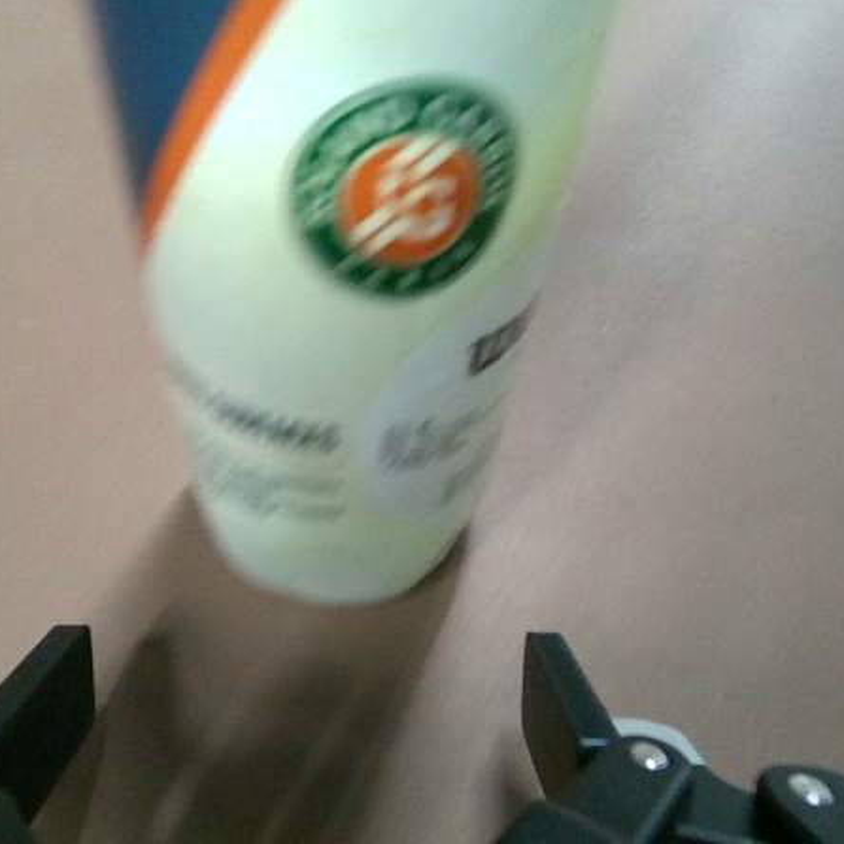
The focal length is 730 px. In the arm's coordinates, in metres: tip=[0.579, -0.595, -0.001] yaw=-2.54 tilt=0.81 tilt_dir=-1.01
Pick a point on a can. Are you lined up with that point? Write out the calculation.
Can: at (350, 259)
Going straight down, the gripper lands at: (309, 675)
Offset right in the picture ≈ 0.006 m
Offset up in the picture ≈ 0.014 m
Picture right, in the arm's axes = (cos(yaw), sin(yaw)) = (cos(-2.54), sin(-2.54)) = (-0.824, -0.566)
Picture up, in the arm's axes = (-sin(yaw), cos(yaw)) = (0.566, -0.824)
Move = offset right × picture right + offset up × picture up = 0.006 × (-0.824, -0.566) + 0.014 × (0.566, -0.824) = (0.003, -0.015) m
Target = tip + move = (0.579, -0.595) + (0.003, -0.015) = (0.582, -0.610) m
Distance to move = √(0.003² + (-0.015)²) = 0.015 m
Lined up (within 0.02 m)? 0.015 < 0.02, so yes
